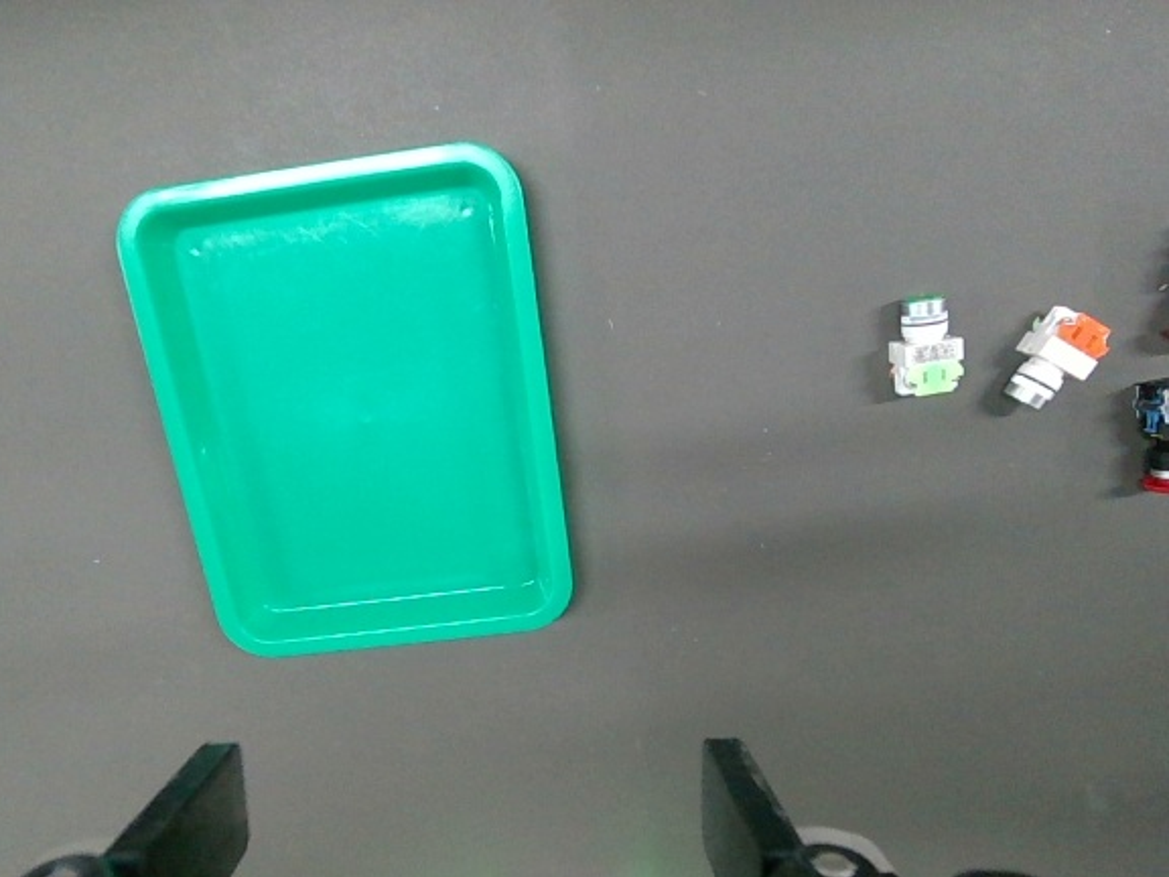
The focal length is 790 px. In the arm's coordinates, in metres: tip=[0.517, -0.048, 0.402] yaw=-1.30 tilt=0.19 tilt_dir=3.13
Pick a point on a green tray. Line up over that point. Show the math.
Green tray: pixel (337, 313)
Where the gripper would land: (538, 436)
Offset right in the image: about -0.137 m
Offset up in the image: about 0.084 m
Image right, in the arm's axes = (cos(yaw), sin(yaw)) = (cos(-1.30), sin(-1.30)) = (0.267, -0.964)
Image up, in the arm's axes = (-sin(yaw), cos(yaw)) = (0.964, 0.267)
Move = offset right * image right + offset up * image up = -0.137 * (0.267, -0.964) + 0.084 * (0.964, 0.267) = (0.044, 0.154) m
Target = tip + move = (0.517, -0.048) + (0.044, 0.154) = (0.561, 0.106) m
Length of the move = sqrt(0.044^2 + 0.154^2) = 0.160 m
Lined up before the move (within 0.02 m)? 0.160 >= 0.02, so no
